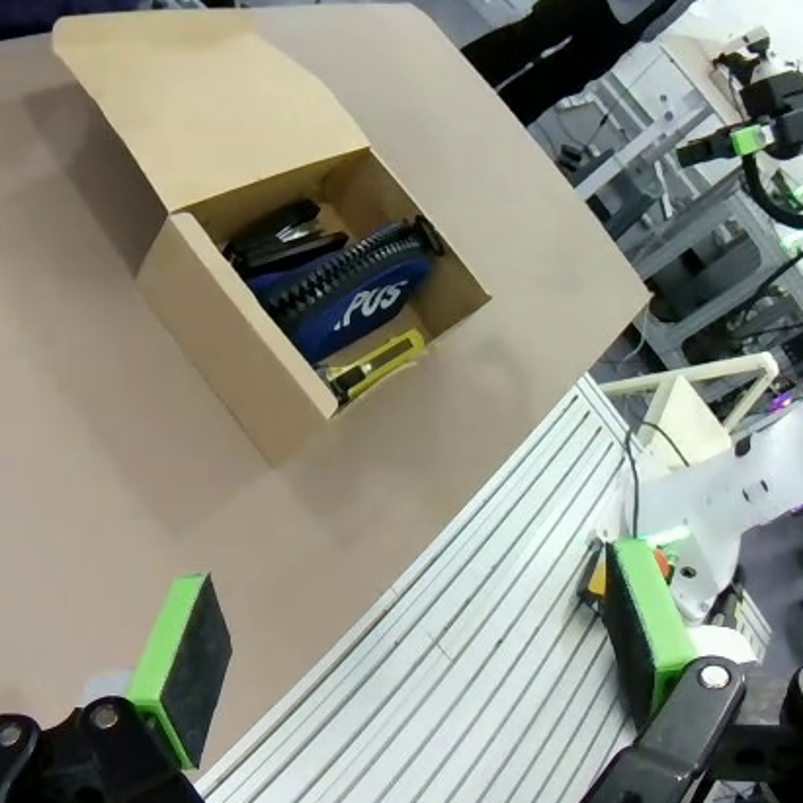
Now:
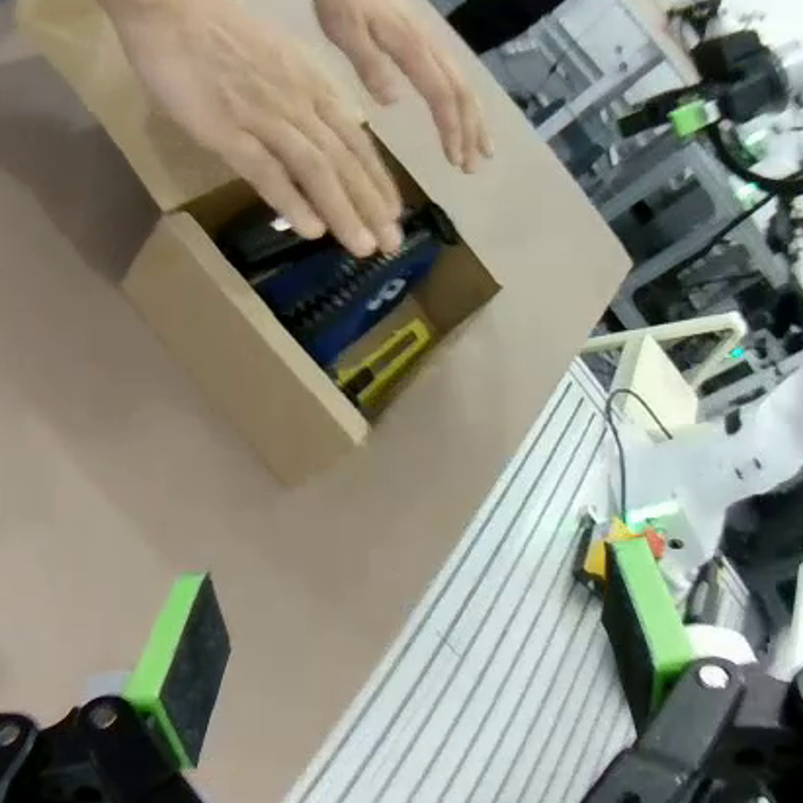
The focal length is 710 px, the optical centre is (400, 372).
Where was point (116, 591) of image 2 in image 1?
[101, 535]
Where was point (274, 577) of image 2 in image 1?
[251, 543]
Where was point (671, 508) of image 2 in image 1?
[682, 534]
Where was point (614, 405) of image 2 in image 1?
[635, 437]
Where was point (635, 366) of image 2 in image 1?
[666, 404]
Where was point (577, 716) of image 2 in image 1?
[574, 733]
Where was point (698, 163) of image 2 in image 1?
[744, 211]
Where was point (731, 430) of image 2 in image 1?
[740, 453]
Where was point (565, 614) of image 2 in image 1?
[568, 630]
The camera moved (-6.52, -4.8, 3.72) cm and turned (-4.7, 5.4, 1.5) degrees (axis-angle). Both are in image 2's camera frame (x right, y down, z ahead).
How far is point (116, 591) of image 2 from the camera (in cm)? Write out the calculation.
In image 1: (101, 535)
Lens distortion: too large to triangulate
Depth by eye: about 36.7 cm
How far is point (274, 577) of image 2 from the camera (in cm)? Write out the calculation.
In image 1: (251, 543)
Lens distortion: too large to triangulate
Depth by eye: about 43.8 cm
